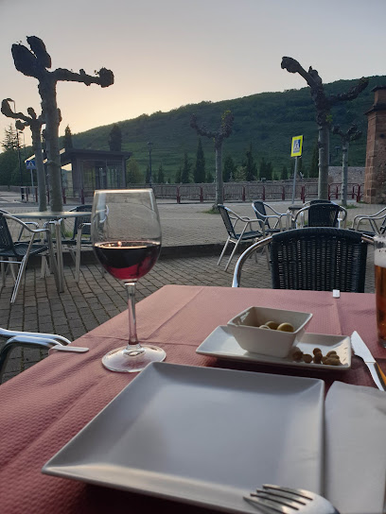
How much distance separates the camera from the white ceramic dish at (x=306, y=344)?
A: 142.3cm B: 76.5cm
B
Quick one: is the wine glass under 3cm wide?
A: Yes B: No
B
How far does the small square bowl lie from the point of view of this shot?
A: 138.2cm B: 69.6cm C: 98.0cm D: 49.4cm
B
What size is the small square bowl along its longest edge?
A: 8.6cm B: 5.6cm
A
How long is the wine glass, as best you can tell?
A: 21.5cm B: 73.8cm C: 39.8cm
A
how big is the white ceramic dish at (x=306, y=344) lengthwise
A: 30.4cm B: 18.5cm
B
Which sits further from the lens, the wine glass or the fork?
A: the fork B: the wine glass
B
